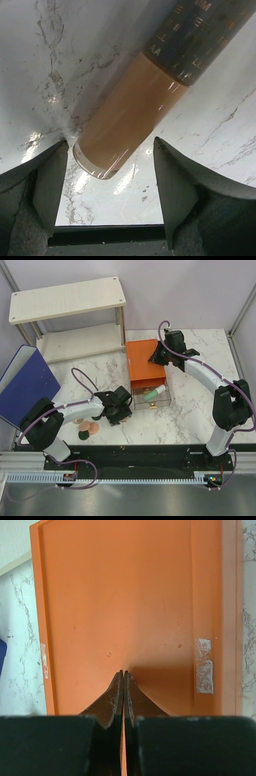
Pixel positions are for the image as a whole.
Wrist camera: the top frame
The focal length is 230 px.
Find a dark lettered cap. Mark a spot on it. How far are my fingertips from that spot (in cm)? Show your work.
Where the fingertips would meet: at (108, 145), depth ≈ 14.9 cm
Dark lettered cap: at (201, 25), depth ≈ 10.4 cm
Forward = object depth − fingertip depth = 10.4 − 14.9 = -4.5 cm
Right of the fingertips ≈ 4.3 cm
Down from the fingertips ≈ -6.0 cm
Distance = √(forward² + right² + down²) = √((-4.5)² + 4.3² + (-6.0)²) = 8.6 cm
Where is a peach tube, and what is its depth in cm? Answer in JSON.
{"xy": [125, 112], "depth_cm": 12.1}
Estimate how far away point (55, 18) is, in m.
0.10
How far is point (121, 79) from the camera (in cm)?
12.6
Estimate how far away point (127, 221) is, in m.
0.24
